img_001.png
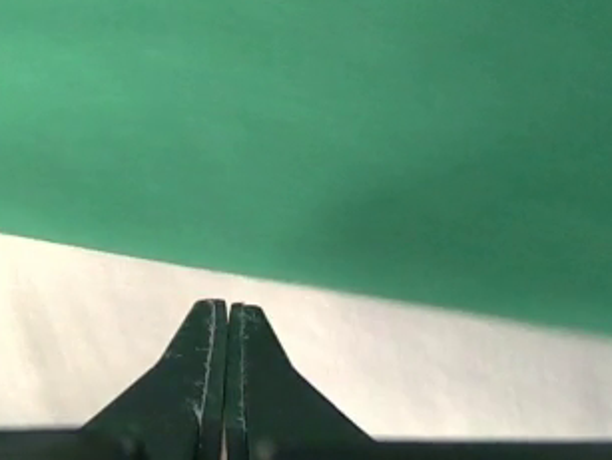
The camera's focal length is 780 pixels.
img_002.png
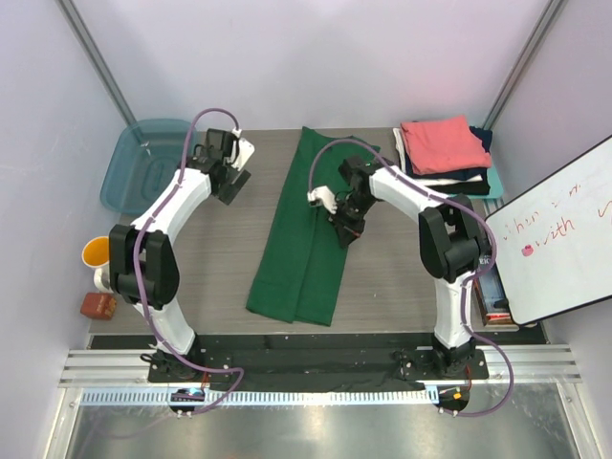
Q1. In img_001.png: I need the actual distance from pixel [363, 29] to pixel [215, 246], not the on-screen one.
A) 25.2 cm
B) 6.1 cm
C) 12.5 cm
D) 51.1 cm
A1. B) 6.1 cm

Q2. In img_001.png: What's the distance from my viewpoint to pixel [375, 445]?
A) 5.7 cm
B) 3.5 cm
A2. B) 3.5 cm

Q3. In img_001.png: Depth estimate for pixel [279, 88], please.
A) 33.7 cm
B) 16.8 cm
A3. B) 16.8 cm

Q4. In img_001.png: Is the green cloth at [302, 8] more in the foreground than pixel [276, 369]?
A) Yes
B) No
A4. B) No

